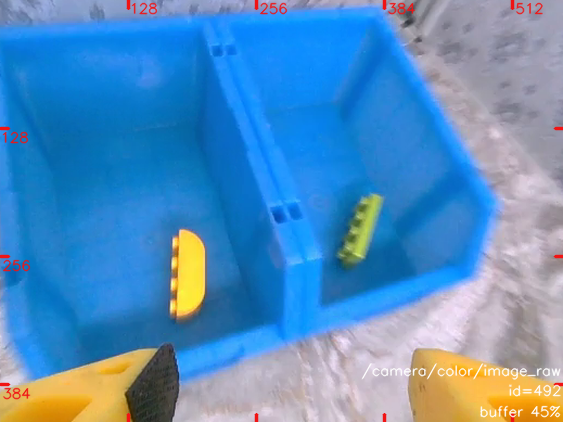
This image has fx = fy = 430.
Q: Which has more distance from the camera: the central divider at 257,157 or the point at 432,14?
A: point at 432,14
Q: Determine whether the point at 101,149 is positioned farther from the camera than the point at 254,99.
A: Yes.
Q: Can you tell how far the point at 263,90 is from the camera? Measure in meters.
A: 0.397
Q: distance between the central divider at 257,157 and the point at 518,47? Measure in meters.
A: 0.431
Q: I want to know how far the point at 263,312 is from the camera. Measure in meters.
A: 0.304
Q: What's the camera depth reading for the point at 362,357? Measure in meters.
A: 0.341
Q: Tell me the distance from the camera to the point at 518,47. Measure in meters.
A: 0.520
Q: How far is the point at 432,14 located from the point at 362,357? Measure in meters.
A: 0.484
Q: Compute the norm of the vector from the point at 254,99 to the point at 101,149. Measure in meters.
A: 0.159
